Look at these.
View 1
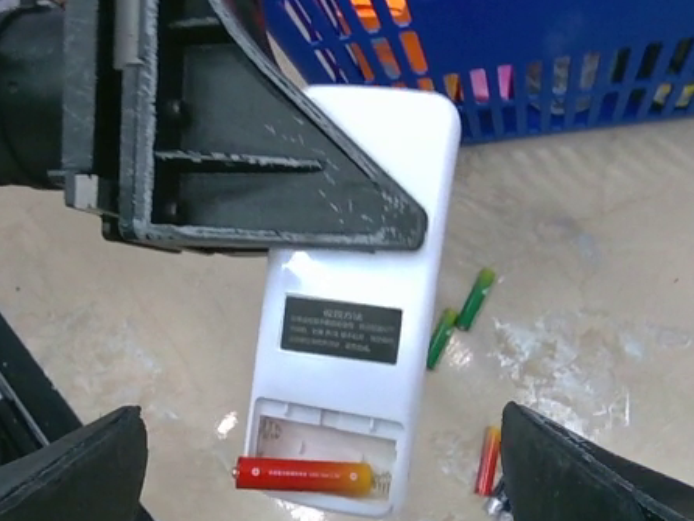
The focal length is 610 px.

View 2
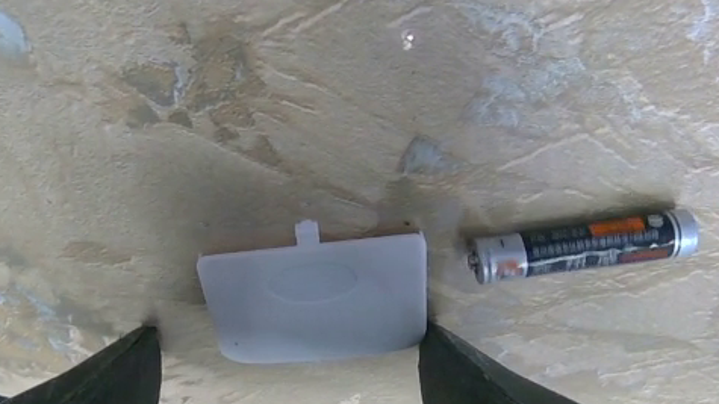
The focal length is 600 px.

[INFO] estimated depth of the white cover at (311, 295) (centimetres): 14.0
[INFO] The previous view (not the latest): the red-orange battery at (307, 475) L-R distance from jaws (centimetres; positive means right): -0.5
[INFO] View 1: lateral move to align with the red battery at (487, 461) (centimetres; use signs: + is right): 10.1
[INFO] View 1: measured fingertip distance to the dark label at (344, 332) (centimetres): 4.6
